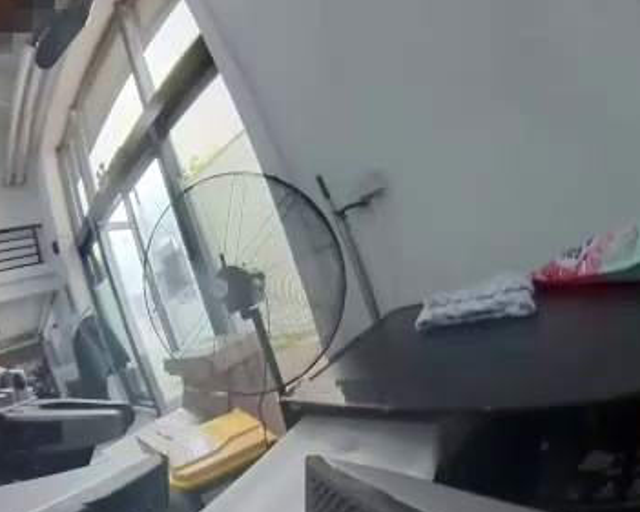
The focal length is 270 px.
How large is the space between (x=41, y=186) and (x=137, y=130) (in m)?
3.174

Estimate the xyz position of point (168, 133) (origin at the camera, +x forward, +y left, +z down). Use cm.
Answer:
(201.5, 115.6, -106.8)

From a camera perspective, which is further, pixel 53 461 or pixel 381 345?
pixel 381 345

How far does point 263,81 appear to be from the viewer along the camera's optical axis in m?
1.167

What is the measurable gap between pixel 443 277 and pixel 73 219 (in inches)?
183.88

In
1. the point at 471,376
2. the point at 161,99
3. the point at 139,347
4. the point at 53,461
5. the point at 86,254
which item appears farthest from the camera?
the point at 86,254

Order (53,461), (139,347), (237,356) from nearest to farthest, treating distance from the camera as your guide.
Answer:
(53,461), (237,356), (139,347)

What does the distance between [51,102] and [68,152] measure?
849 millimetres

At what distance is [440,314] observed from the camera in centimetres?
46.4

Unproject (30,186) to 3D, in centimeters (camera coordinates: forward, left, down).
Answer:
(339.6, 516.4, -171.0)

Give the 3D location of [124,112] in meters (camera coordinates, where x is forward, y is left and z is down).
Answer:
(2.259, 1.806, -1.580)

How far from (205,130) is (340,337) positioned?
1687 mm

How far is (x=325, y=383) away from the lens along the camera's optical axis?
0.364 metres

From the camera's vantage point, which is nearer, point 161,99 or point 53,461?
point 53,461

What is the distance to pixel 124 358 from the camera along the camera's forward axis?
103.87 inches

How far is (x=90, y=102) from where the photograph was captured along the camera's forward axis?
266.7 cm

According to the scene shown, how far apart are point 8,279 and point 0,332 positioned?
6.077 ft

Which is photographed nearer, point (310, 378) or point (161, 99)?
point (310, 378)

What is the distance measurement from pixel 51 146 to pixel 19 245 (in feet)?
6.083

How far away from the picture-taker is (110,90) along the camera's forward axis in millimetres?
2384

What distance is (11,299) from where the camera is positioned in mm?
2652

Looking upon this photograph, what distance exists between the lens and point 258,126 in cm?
119.0

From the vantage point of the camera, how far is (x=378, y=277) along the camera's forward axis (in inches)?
40.45
